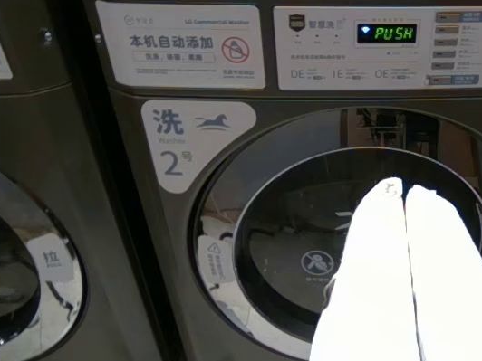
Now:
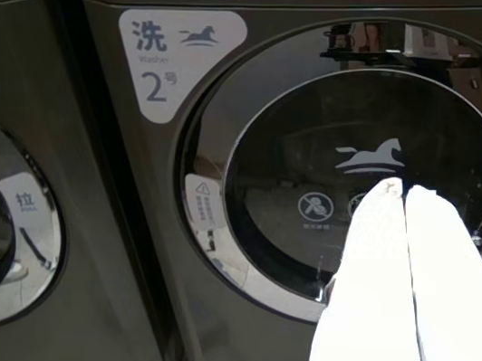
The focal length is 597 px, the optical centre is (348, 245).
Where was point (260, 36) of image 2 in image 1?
[268, 122]
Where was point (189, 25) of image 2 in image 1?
[204, 113]
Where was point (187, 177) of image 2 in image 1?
[200, 238]
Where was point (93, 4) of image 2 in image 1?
[119, 95]
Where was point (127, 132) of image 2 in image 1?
[145, 199]
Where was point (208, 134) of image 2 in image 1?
[220, 201]
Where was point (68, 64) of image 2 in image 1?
[93, 140]
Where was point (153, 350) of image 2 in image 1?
out of view
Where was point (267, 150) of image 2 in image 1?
[273, 215]
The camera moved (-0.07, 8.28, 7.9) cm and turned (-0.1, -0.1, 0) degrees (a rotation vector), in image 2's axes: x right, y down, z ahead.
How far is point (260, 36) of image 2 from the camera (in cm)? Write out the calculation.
Same point in image 1: (268, 122)
Lens distortion: small
Without the rotation = (268, 122) rotated by (0.1, 0.1, 0) degrees = (269, 121)
Disparity in y = 121 - 36 = 85 px
Pixels from centre = 121 - 245 = -124 px
Depth = (focal length * move down - pixels from centre * move ahead) / disparity = (597 * 8.28 - (-124) * 7.9) / 85 = (4943.16 - (-979.6)) / 85 = 5922.76 / 85 = 69.7 cm
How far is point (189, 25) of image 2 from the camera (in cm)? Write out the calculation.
Same point in image 1: (204, 113)
Lens distortion: small
Without the rotation = (204, 113) rotated by (0.1, 0.1, 0) degrees = (205, 112)
Disparity in y = 112 - 25 = 87 px
Pixels from centre = 112 - 245 = -133 px
Depth = (focal length * move down - pixels from centre * move ahead) / disparity = (597 * 8.28 - (-133) * 7.9) / 87 = (4943.16 - (-1050.7)) / 87 = 5993.86 / 87 = 68.9 cm
